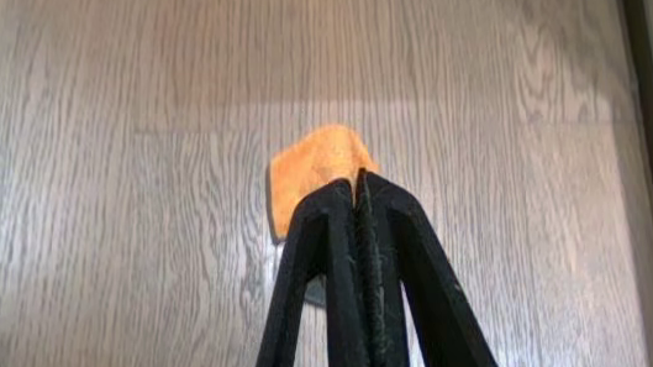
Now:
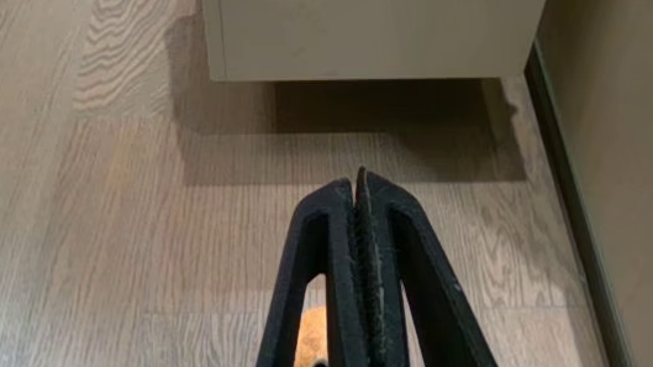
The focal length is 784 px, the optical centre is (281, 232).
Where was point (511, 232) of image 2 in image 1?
[555, 30]
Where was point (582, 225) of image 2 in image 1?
[641, 25]
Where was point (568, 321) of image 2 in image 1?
[613, 140]
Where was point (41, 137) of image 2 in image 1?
out of view
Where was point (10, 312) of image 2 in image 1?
out of view
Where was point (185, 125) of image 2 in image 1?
out of view
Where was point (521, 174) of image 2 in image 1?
out of view
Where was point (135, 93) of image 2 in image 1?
out of view
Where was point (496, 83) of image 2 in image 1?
out of view
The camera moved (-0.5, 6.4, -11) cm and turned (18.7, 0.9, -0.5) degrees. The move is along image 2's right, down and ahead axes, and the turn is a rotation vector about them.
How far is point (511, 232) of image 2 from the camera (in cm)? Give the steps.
Same point in image 1: (555, 30)
Lens distortion: small
Corrected for the turn = (555, 30) rotated by (-18.7, -0.9, 0.5) degrees = (534, 293)
Disparity in y = 293 - 232 = 61 px
Pixels from centre = 293 - 232 = 61 px
Depth = (focal length * move down - pixels from centre * move ahead) / disparity = (784 * 6.4 - 61 * (-11)) / 61 = (5017.6 - (-671)) / 61 = 5688.6 / 61 = 93.3 cm
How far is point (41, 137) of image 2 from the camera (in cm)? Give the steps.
Same point in image 1: out of view, so can't triangulate
Depth by eye ≈ 103.9 cm
